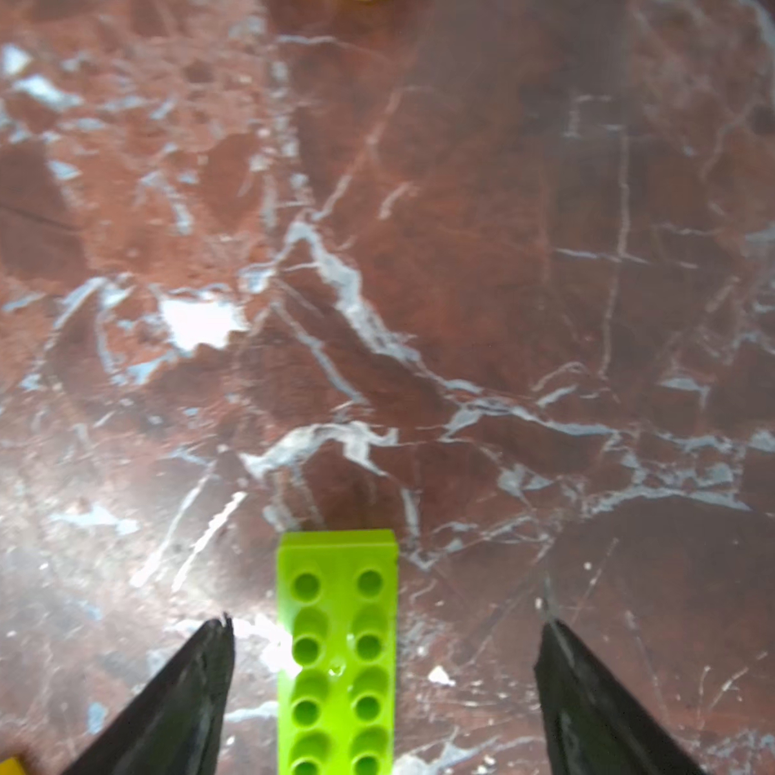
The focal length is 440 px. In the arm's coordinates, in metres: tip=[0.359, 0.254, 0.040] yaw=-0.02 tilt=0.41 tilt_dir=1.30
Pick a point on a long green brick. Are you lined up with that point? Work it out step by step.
Long green brick: pixel (338, 671)
Going straight down, the gripper lands at: (377, 591)
Error right in the picture: about -0.011 m
Error up in the picture: about -0.021 m
Picture right, in the arm's axes = (cos(yaw), sin(yaw)) = (cos(-0.02), sin(-0.02)) = (1.000, -0.020)
Picture up, in the arm's axes = (-sin(yaw), cos(yaw)) = (0.020, 1.000)
Move = error right * picture right + error up * picture up = -0.011 * (1.000, -0.020) + (-0.021) * (0.020, 1.000) = (-0.011, -0.021) m
Target = tip + move = (0.359, 0.254) + (-0.011, -0.021) = (0.348, 0.233) m
Length of the move = sqrt((-0.011)^2 + (-0.021)^2) = 0.024 m
Lined up (within 0.02 m)? 0.024 >= 0.02, so no
